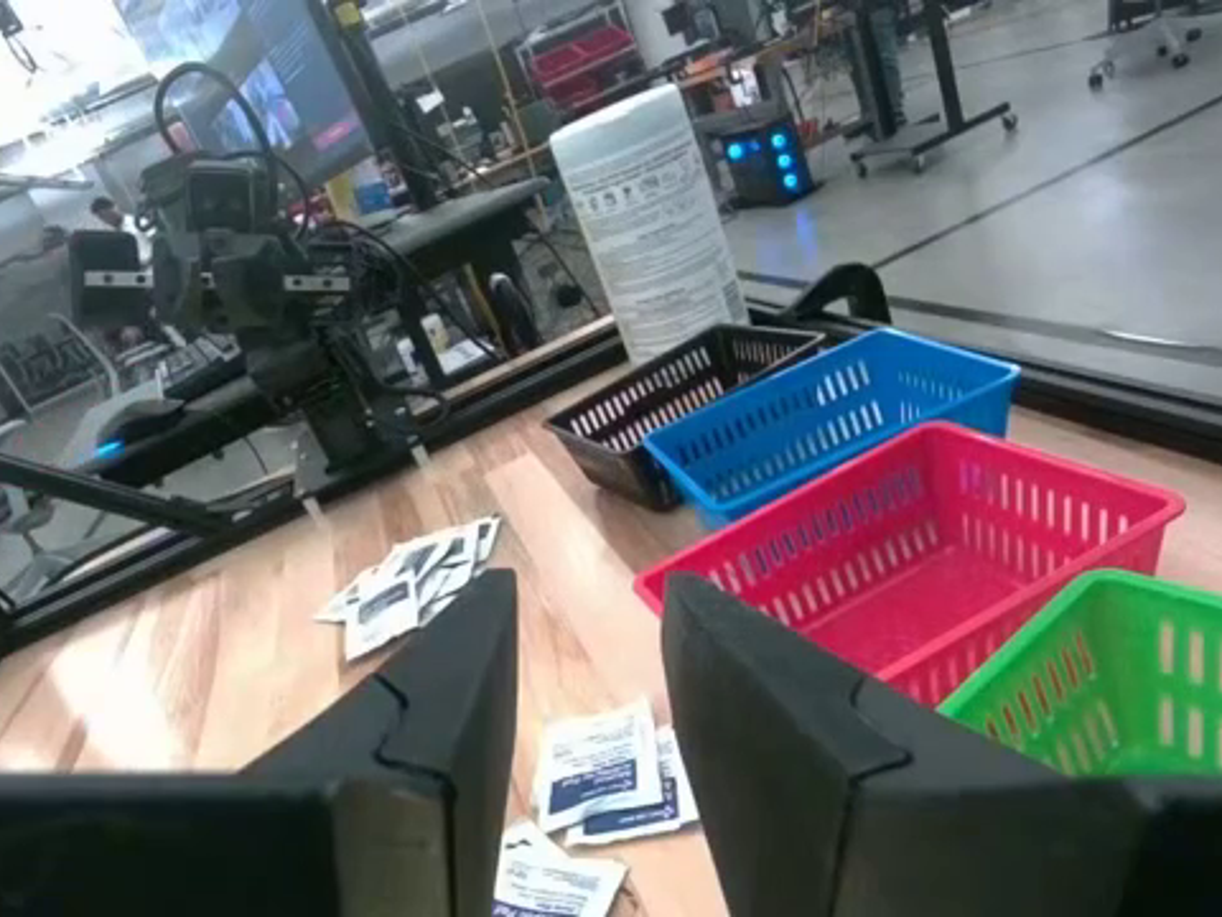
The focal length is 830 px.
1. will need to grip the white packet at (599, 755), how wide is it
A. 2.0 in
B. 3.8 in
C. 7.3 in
A
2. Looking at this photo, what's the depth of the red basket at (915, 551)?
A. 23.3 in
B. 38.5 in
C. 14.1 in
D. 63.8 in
C
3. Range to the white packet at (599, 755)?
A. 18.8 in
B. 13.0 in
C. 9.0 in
B
